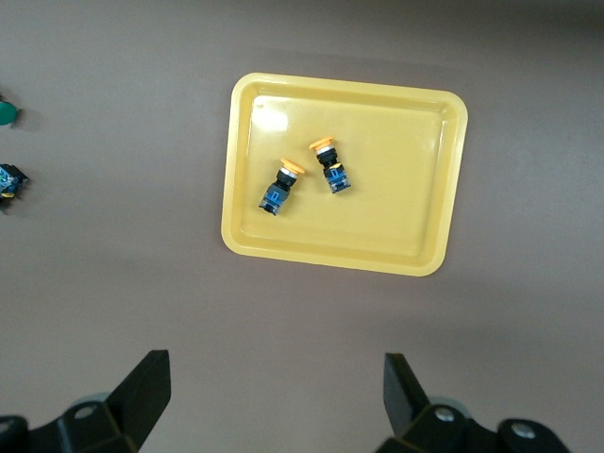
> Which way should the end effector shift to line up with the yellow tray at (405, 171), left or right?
The yellow tray at (405, 171)? right.
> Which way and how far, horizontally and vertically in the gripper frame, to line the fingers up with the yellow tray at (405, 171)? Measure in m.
Shift 0.166 m to the right and 0.099 m up.
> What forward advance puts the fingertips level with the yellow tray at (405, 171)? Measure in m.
Something like 0.396 m.
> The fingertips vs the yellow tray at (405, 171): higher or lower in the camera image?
The fingertips are lower in the camera image.
